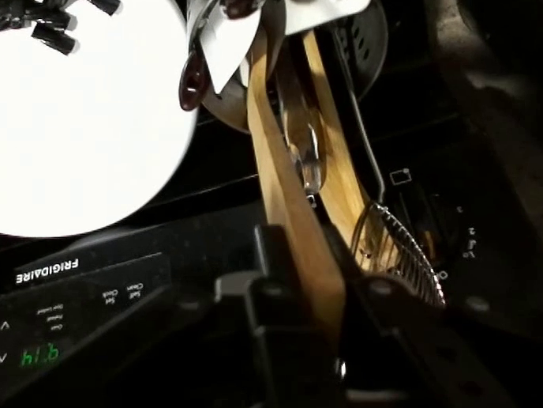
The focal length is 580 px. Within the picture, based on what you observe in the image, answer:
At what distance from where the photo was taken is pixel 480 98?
0.638m

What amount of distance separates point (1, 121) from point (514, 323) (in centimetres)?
52.9

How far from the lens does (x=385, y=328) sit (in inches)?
4.53

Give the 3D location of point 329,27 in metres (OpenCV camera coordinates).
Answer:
(0.038, -0.119, 0.399)

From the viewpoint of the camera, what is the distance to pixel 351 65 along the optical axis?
400 millimetres

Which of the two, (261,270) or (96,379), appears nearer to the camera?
(96,379)

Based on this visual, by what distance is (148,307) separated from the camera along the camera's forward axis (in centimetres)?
11.7

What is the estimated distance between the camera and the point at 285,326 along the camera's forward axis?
107 mm

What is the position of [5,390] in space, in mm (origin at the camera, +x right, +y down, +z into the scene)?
(-211, 149, 439)

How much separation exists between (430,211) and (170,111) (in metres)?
0.214

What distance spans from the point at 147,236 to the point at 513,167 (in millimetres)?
365

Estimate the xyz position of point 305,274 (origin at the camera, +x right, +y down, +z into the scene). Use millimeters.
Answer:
(8, 17, 144)

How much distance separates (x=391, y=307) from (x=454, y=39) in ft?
1.814

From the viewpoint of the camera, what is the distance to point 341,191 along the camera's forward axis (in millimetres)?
340

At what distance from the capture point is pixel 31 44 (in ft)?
1.692

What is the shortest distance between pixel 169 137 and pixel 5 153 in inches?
7.12

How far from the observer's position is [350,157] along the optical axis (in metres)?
0.351

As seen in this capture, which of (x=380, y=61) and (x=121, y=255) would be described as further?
(x=121, y=255)

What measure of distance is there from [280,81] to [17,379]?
31.0cm

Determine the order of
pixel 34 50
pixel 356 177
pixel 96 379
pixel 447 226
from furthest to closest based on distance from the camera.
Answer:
pixel 34 50 → pixel 447 226 → pixel 356 177 → pixel 96 379

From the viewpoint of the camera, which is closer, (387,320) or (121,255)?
(387,320)

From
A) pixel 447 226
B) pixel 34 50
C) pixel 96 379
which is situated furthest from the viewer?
pixel 34 50

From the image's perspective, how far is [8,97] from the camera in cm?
53.7
